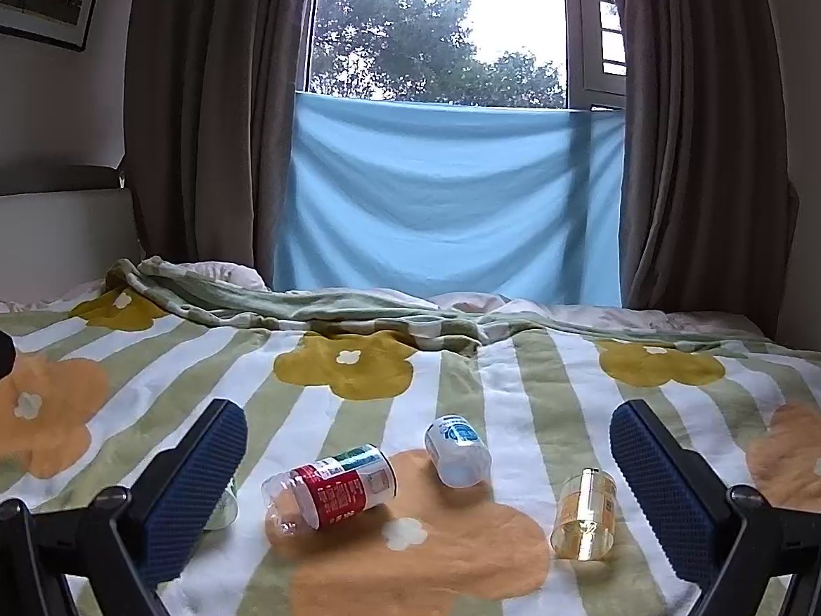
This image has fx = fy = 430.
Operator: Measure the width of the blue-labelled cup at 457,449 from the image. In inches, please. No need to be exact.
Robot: It's about 2 inches across.
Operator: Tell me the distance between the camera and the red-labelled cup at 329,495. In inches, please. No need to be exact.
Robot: The depth is 14 inches.
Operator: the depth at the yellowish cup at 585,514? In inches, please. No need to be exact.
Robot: Its depth is about 13 inches.
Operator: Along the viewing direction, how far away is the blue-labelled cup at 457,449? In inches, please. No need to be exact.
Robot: 17 inches or so.
